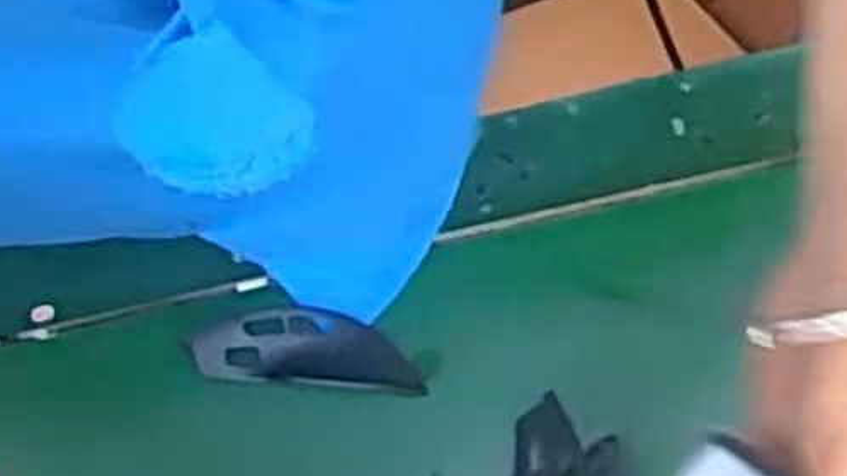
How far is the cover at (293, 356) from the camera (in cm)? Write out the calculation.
Edges: (189, 354), (422, 371)
Physical size ≈ 9.9 cm
Size in pixels = sqrt((422 - 189)^2 + (371 - 354)^2) = 234 px
Focal length ≈ 1230 px
Depth = focal length * physical size / size in pixels = 1230 * 9.9 / 234 = 52.0 cm
